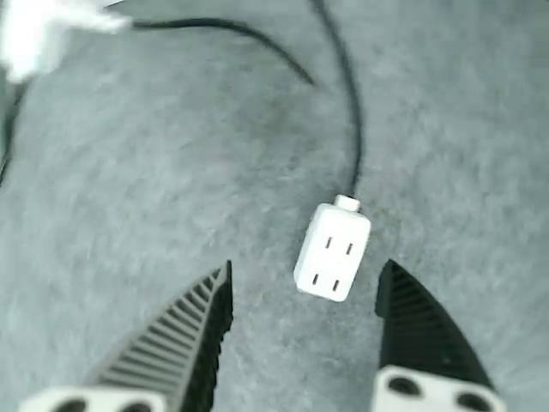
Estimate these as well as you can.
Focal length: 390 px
[request] Give me the depth of the surface at 284,57. (Unit: centimetres)
[reply] 19.3
[request] depth from camera for the surface at 429,78
(Unit: centimetres)
[reply] 19.1
[request] How far is the white outlet socket @ 333,251 from me, looking through this camera in centimetres?
[reply] 19.4
[request] I want to know how far the white outlet socket @ 333,251 is from the surface at 42,383. (Unit: centimetres)
[reply] 22.2
[request] how far away is the surface at 349,352 from the camera in this shot
(Unit: centimetres)
[reply] 24.2
[request] Tell me the distance from the viewpoint to the surface at 128,301. (Unit: centimetres)
[reply] 24.4
